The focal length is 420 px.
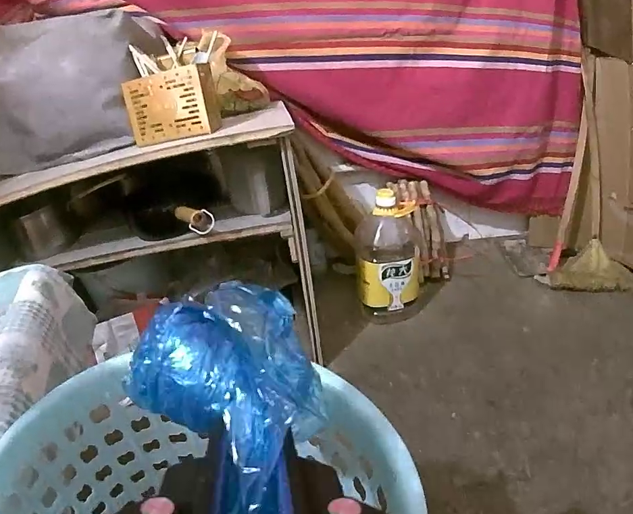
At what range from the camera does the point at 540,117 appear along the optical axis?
3.643ft

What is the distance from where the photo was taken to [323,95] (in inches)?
39.63

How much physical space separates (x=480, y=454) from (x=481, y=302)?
50.9 centimetres

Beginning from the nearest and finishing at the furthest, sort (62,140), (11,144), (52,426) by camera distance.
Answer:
(52,426)
(62,140)
(11,144)

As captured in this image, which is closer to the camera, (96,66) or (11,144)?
(96,66)

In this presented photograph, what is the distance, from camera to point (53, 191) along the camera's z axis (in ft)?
2.726

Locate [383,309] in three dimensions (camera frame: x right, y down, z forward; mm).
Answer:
(173, 131, 1054)

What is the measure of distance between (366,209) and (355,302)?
27.2 centimetres

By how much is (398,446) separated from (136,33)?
2.761 ft

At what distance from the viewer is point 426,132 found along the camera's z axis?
1095 millimetres

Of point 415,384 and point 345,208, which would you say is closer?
point 415,384

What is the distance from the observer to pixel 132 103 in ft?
2.205

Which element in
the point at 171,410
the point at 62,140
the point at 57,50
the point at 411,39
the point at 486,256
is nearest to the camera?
the point at 171,410

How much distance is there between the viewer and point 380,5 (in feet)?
2.996

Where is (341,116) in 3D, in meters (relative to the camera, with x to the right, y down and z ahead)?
(0.073, -0.366, 1.041)

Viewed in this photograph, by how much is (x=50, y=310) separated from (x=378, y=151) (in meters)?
0.946

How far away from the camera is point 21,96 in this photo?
672mm

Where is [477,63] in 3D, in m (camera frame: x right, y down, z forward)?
(0.461, -0.547, 1.012)

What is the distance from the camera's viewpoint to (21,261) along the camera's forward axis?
2.742 ft

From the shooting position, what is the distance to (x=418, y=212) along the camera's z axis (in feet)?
3.383

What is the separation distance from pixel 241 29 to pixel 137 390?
0.982 m

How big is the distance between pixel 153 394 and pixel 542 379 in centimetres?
96.8

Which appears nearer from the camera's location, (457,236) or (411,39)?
(411,39)
